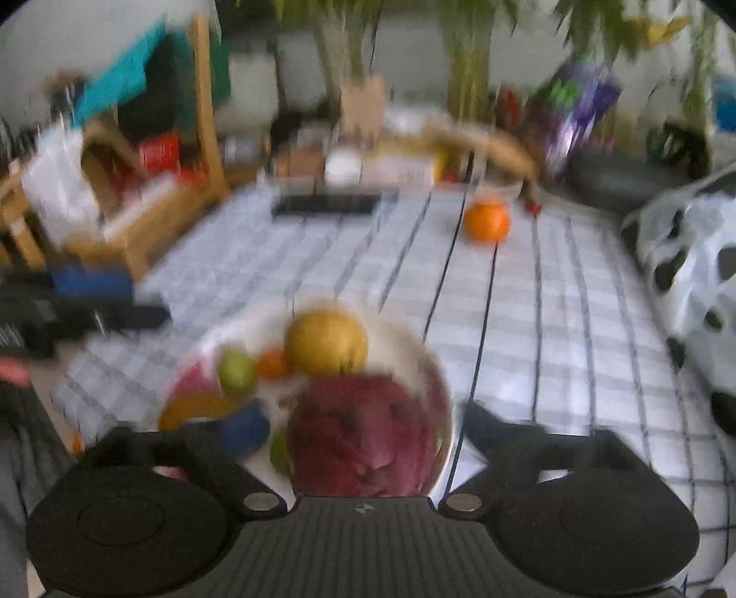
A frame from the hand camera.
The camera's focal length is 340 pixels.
1. Which is at less depth: the red dragon fruit at <364, 433> or the plate at <437, 368>?
The red dragon fruit
2. Distance of pixel <140, 454> relative to pixel <331, 454> in inches?
3.1 in
3. What distance separates pixel <166, 309> from the camera in inches?
5.7 in
4. At what distance from the camera does pixel <449, 487> appear in inches?
7.3 in
5. What's the camera depth reading for pixel <512, 58> in inches?
28.8 in
6. Is pixel <331, 454> at less than 4 in from the camera? Answer yes or no.
No
7. What's the range from the camera to pixel <202, 463> in inches?
2.6 in
8. Check whether the distance from the camera to pixel <573, 98> is below 10 in. Answer yes or no.
No
